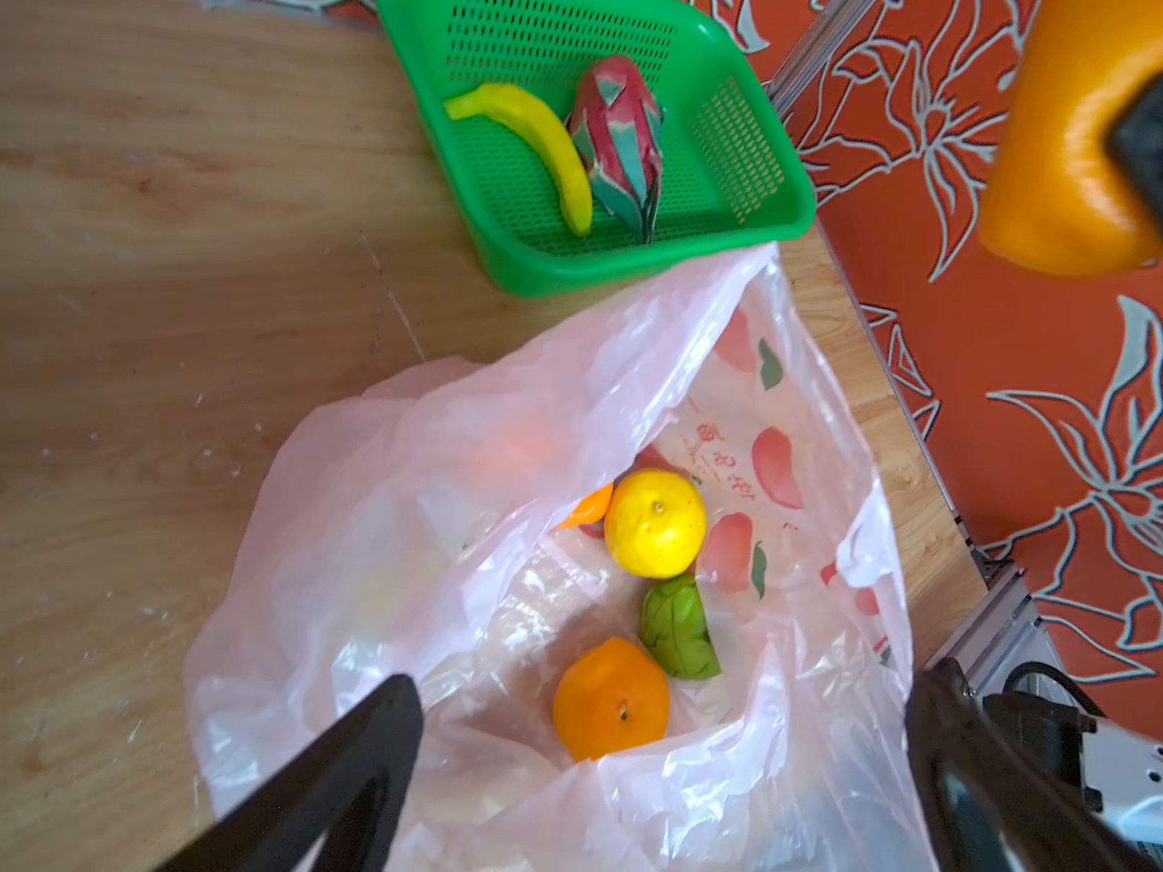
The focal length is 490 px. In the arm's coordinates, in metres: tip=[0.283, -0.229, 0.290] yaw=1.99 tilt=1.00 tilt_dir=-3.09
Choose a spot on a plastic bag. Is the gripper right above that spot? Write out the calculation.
Plastic bag: at (791, 755)
Spot straight below the gripper: (444, 675)
Offset right in the image: about 0.168 m
Offset up in the image: about -0.036 m
Image right, in the arm's axes = (cos(yaw), sin(yaw)) = (cos(1.99), sin(1.99)) = (-0.407, 0.913)
Image up, in the arm's axes = (-sin(yaw), cos(yaw)) = (-0.913, -0.407)
Move = offset right * image right + offset up * image up = 0.168 * (-0.407, 0.913) + (-0.036) * (-0.913, -0.407) = (-0.036, 0.168) m
Target = tip + move = (0.283, -0.229) + (-0.036, 0.168) = (0.247, -0.061) m
Length of the move = sqrt((-0.036)^2 + 0.168^2) = 0.172 m
Lined up (within 0.02 m)? 0.172 >= 0.02, so no
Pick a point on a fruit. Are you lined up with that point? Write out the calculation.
Fruit: at (612, 703)
Spot straight below the gripper: (444, 675)
Offset right in the image: about 0.094 m
Offset up in the image: about -0.015 m
Image right, in the arm's axes = (cos(yaw), sin(yaw)) = (cos(1.99), sin(1.99)) = (-0.407, 0.913)
Image up, in the arm's axes = (-sin(yaw), cos(yaw)) = (-0.913, -0.407)
Move = offset right * image right + offset up * image up = 0.094 * (-0.407, 0.913) + (-0.015) * (-0.913, -0.407) = (-0.025, 0.092) m
Target = tip + move = (0.283, -0.229) + (-0.025, 0.092) = (0.258, -0.137) m
Length of the move = sqrt((-0.025)^2 + 0.092^2) = 0.095 m
Lined up (within 0.02 m)? 0.095 >= 0.02, so no
